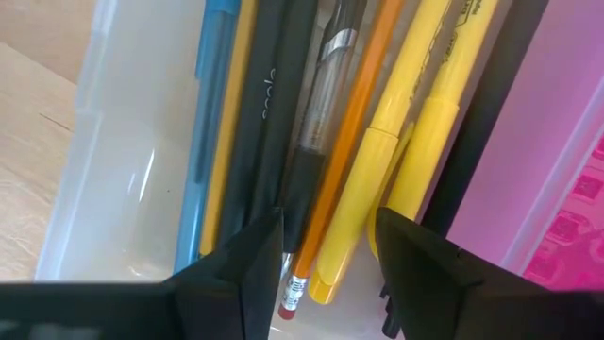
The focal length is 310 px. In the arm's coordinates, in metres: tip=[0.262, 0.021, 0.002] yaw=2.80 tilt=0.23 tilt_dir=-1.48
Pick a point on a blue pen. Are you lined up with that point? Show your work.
Blue pen: at (217, 52)
Going straight down, the gripper lands at: (332, 222)
Gap right in the picture ≈ -0.040 m
Gap up in the picture ≈ 0.059 m
Picture right, in the arm's axes = (cos(yaw), sin(yaw)) = (cos(2.80), sin(2.80)) = (-0.942, 0.335)
Picture up, in the arm's axes = (-sin(yaw), cos(yaw)) = (-0.335, -0.942)
Move = gap right * picture right + gap up * picture up = -0.040 * (-0.942, 0.335) + 0.059 * (-0.335, -0.942) = (0.018, -0.069) m
Goal = tip + move = (0.262, 0.021) + (0.018, -0.069) = (0.280, -0.048) m
Length of the move = sqrt(0.018^2 + (-0.069)^2) = 0.071 m
Lined up (within 0.02 m)? 0.071 >= 0.02, so no
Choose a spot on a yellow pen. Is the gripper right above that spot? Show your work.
Yellow pen: at (380, 138)
Going straight down, the gripper lands at: (332, 222)
Gap right in the picture ≈ 0.015 m
Gap up in the picture ≈ 0.031 m
Picture right, in the arm's axes = (cos(yaw), sin(yaw)) = (cos(2.80), sin(2.80)) = (-0.942, 0.335)
Picture up, in the arm's axes = (-sin(yaw), cos(yaw)) = (-0.335, -0.942)
Move = gap right * picture right + gap up * picture up = 0.015 * (-0.942, 0.335) + 0.031 * (-0.335, -0.942) = (-0.025, -0.024) m
Goal = tip + move = (0.262, 0.021) + (-0.025, -0.024) = (0.237, -0.003) m
Length of the move = sqrt((-0.025)^2 + (-0.024)^2) = 0.035 m
Lined up (within 0.02 m)? 0.035 >= 0.02, so no
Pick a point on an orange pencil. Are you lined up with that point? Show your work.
Orange pencil: at (387, 18)
Going straight down, the gripper lands at: (332, 222)
Gap right in the picture ≈ 0.016 m
Gap up in the picture ≈ 0.068 m
Picture right, in the arm's axes = (cos(yaw), sin(yaw)) = (cos(2.80), sin(2.80)) = (-0.942, 0.335)
Picture up, in the arm's axes = (-sin(yaw), cos(yaw)) = (-0.335, -0.942)
Move = gap right * picture right + gap up * picture up = 0.016 * (-0.942, 0.335) + 0.068 * (-0.335, -0.942) = (-0.038, -0.059) m
Goal = tip + move = (0.262, 0.021) + (-0.038, -0.059) = (0.224, -0.038) m
Length of the move = sqrt((-0.038)^2 + (-0.059)^2) = 0.070 m
Lined up (within 0.02 m)? 0.070 >= 0.02, so no
